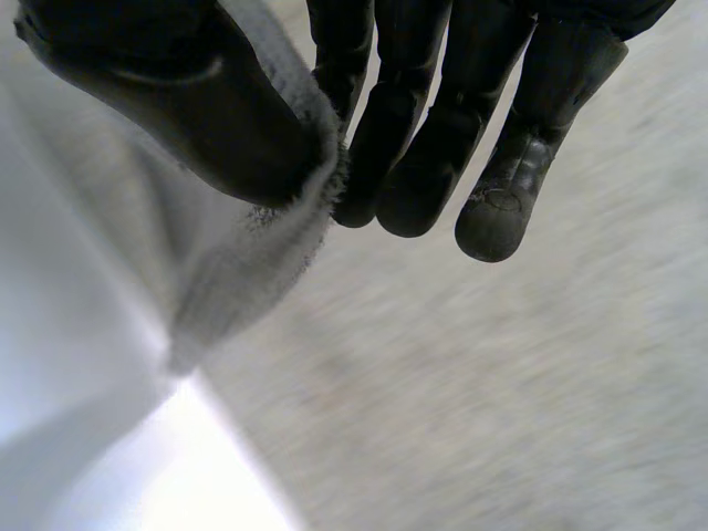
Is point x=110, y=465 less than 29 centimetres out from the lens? No.
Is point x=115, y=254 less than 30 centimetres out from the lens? No.
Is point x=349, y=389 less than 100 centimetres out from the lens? Yes.
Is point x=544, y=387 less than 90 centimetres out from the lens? Yes.
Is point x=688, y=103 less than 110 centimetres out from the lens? Yes.
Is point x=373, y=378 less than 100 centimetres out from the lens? Yes.
